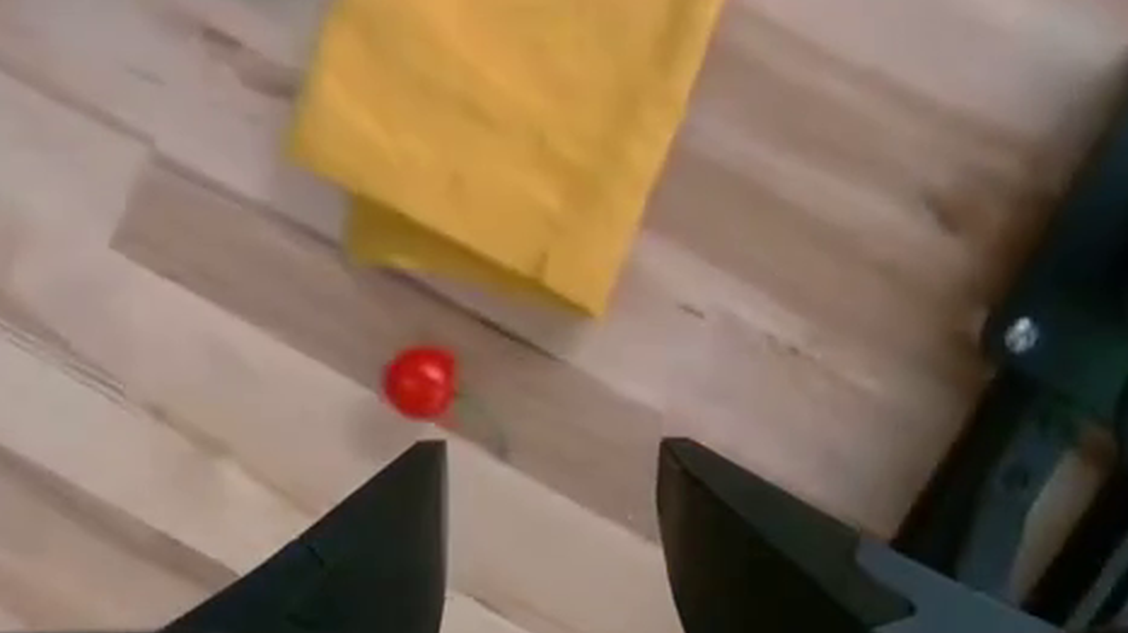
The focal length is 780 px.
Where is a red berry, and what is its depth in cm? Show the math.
Location: (421, 370)
Endpoints: (420, 346), (420, 419)
Span in pixels = 419 - 346 = 73 px
True span ≈ 2.5 cm
Distance = focal length · true span / span in pixels = 780 · 2.5 / 73 = 26.7 cm
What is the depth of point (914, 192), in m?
0.279
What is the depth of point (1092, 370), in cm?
26.2
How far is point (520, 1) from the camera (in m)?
0.265
